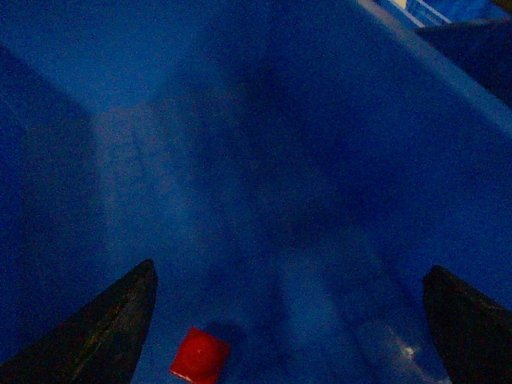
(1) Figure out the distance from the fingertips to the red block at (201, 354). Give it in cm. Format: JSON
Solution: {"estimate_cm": 13.4}
